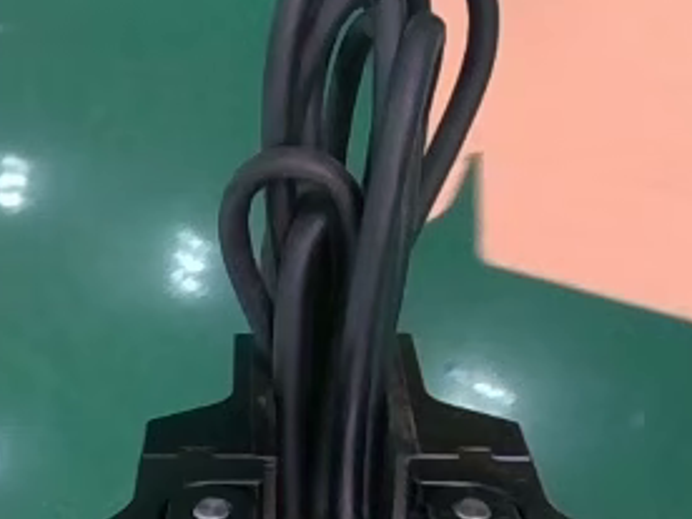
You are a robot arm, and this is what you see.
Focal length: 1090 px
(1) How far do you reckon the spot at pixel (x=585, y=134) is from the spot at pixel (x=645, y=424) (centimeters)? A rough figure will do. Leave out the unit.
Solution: 13
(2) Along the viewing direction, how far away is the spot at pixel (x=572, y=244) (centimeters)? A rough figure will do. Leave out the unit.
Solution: 45
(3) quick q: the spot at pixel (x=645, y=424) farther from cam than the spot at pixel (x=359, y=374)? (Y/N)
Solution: Y.
